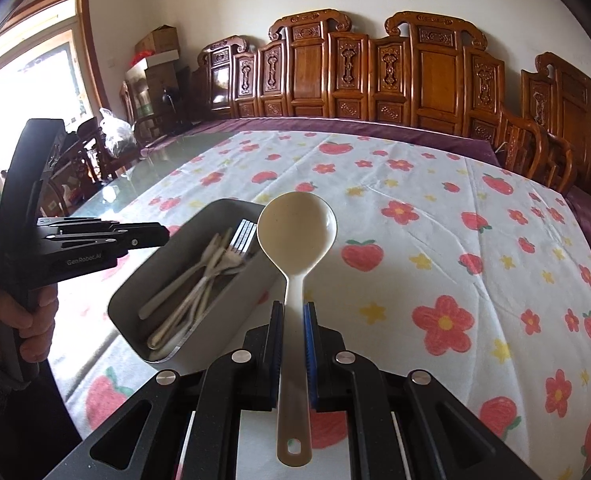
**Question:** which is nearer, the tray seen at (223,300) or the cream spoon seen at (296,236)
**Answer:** cream spoon

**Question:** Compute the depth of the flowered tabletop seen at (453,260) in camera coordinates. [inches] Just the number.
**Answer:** 10

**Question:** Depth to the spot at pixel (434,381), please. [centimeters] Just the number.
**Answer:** 6

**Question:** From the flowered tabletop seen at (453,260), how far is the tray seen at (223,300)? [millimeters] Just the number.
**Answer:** 263

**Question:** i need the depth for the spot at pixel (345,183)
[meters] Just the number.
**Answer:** 0.41

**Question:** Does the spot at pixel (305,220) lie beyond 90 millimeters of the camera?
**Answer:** Yep.

